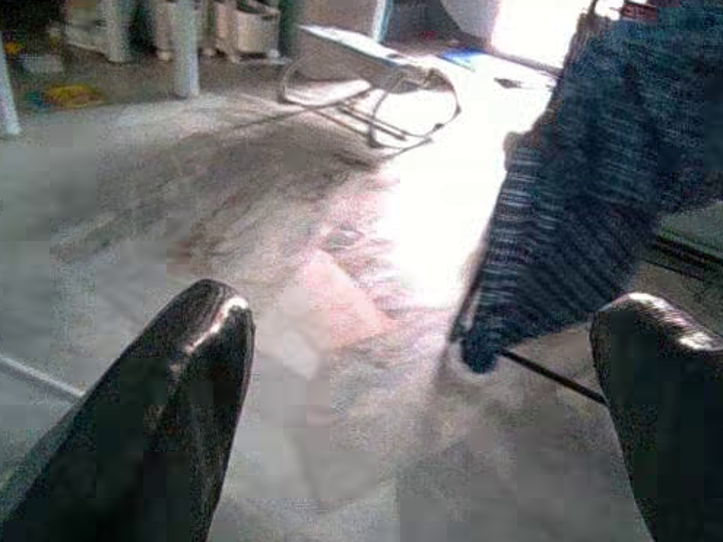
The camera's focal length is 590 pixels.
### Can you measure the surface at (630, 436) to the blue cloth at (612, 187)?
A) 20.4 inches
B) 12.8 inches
A) 20.4 inches

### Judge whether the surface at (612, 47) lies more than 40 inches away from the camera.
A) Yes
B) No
B) No

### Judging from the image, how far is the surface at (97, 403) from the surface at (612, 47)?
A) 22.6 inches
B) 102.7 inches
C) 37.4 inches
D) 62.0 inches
A) 22.6 inches

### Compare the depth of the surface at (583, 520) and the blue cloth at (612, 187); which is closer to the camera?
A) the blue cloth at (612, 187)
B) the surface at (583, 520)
A) the blue cloth at (612, 187)

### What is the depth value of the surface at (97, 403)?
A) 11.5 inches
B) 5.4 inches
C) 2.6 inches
C) 2.6 inches

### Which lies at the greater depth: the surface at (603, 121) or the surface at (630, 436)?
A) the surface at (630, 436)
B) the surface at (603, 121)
B) the surface at (603, 121)

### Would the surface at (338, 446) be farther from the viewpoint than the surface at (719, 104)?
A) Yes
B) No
A) Yes

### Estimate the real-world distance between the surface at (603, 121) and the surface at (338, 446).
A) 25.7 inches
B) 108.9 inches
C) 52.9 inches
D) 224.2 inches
A) 25.7 inches

